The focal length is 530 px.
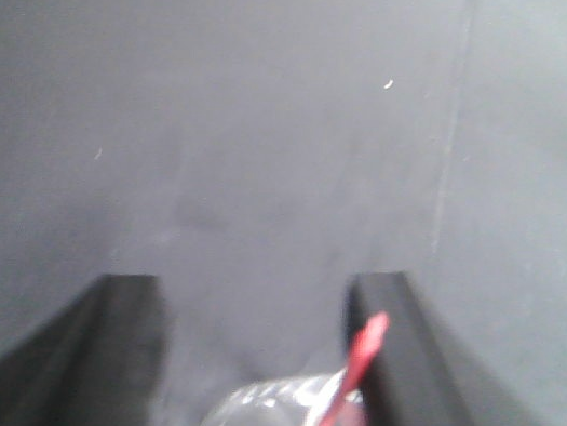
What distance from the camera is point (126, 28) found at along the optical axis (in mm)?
225

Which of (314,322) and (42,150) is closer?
(42,150)

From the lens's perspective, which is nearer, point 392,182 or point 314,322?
point 314,322

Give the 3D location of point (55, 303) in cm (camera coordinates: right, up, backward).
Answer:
(-7.6, -3.0, -17.9)

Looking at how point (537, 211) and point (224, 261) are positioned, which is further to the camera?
point (537, 211)

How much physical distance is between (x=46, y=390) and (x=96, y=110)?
155 millimetres

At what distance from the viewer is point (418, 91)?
0.32 metres

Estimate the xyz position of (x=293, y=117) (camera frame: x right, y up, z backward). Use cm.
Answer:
(0.5, 4.7, -26.0)

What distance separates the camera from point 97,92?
0.21 metres

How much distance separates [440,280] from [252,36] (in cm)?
15.6

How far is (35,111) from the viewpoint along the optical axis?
0.19 meters

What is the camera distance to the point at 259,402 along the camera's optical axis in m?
0.21

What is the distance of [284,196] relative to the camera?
0.24 meters

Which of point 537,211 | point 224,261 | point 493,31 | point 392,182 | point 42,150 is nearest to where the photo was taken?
point 42,150

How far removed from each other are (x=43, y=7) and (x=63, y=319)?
0.17 m

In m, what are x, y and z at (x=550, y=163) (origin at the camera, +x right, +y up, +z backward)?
(0.179, 0.033, -0.366)

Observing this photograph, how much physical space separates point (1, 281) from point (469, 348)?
0.701 ft

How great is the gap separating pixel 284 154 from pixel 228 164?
31 mm

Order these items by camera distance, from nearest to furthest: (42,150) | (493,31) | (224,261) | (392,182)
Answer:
(42,150) → (224,261) → (392,182) → (493,31)

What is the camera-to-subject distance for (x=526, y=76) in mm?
389

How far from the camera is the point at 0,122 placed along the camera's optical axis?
187 millimetres

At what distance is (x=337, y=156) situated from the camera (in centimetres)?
26.7

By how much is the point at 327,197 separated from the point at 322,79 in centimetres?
6.7
